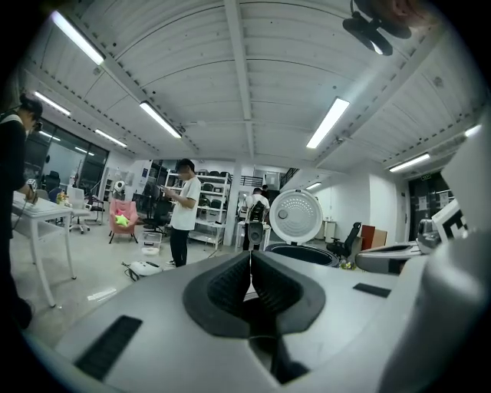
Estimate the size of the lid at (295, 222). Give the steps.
True size ≈ 25.4 cm
Opposite edges: (295, 189), (295, 241)
Size in the image = 241 - 189 = 52 px
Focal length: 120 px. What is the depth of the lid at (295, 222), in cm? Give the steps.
Distance = focal length · true size / size in the image = 120 · 25.4 / 52 = 58.6 cm
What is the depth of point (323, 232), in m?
3.732
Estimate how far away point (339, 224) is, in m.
3.196
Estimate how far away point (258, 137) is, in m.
2.630
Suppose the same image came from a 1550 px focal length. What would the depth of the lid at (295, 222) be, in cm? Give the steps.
Distance = focal length · true size / size in the image = 1550 · 25.4 / 52 = 757.1 cm
